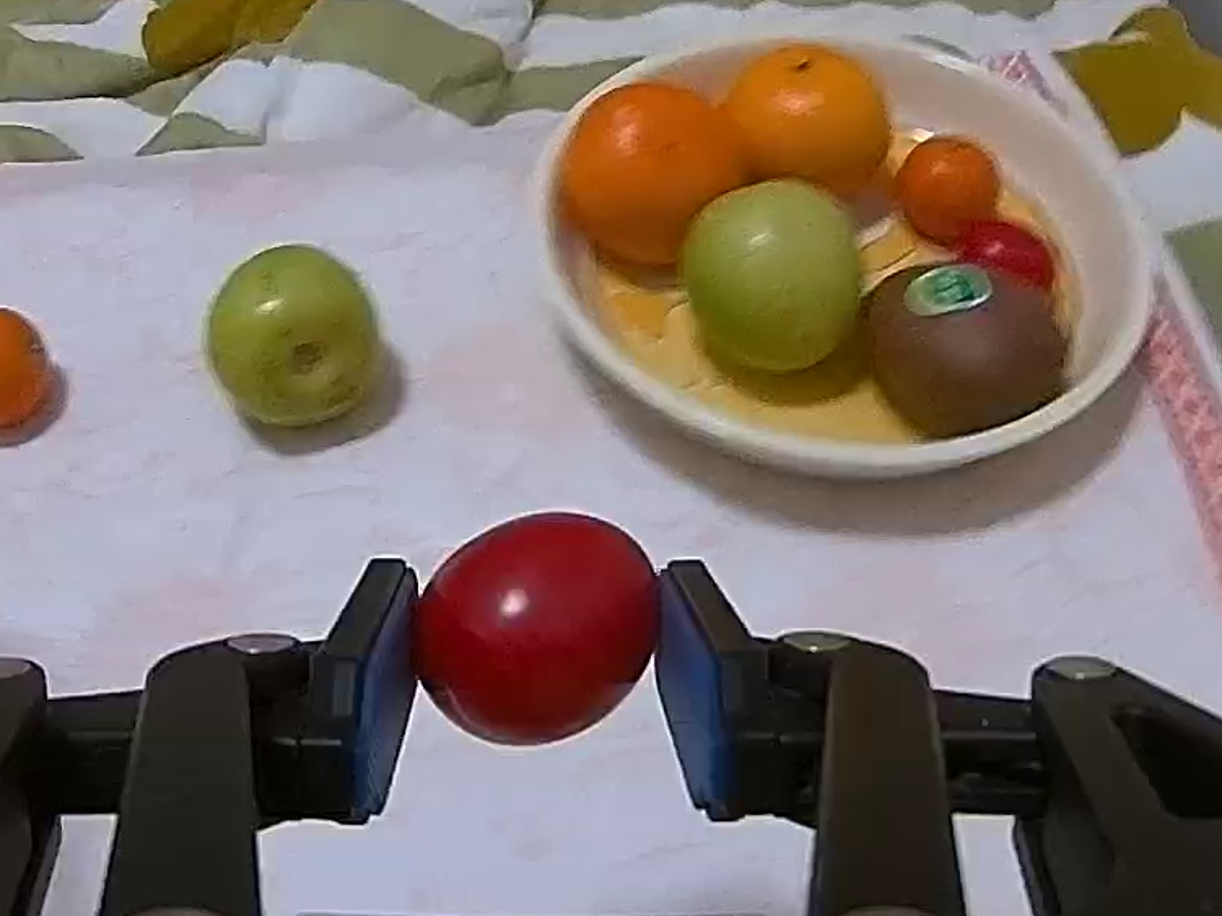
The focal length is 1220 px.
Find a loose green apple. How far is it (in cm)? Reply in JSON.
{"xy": [293, 335], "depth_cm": 34.0}
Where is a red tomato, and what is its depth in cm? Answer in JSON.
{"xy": [534, 625], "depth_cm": 12.8}
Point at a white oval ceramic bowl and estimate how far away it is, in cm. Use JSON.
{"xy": [1113, 340], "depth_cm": 32.6}
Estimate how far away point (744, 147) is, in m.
0.392
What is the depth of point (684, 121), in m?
0.376
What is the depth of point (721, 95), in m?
0.439
